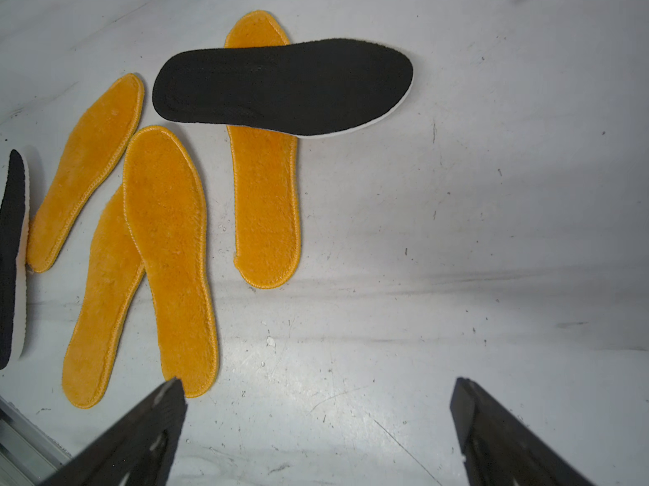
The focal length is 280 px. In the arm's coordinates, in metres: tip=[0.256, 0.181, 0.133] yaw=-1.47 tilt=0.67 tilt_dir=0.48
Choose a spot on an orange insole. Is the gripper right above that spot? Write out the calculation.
Orange insole: pixel (262, 149)
Where the gripper would land: (365, 334)
Error right in the picture ≈ -0.087 m
Error up in the picture ≈ 0.143 m
Picture right, in the arm's axes = (cos(yaw), sin(yaw)) = (cos(-1.47), sin(-1.47)) = (0.101, -0.995)
Picture up, in the arm's axes = (-sin(yaw), cos(yaw)) = (0.995, 0.101)
Move = error right × picture right + error up × picture up = -0.087 × (0.101, -0.995) + 0.143 × (0.995, 0.101) = (0.133, 0.101) m
Target = tip + move = (0.256, 0.181) + (0.133, 0.101) = (0.389, 0.282) m
Distance to move = √(0.133² + 0.101²) = 0.167 m
Lined up (within 0.02 m)? 0.167 ≥ 0.02, so no
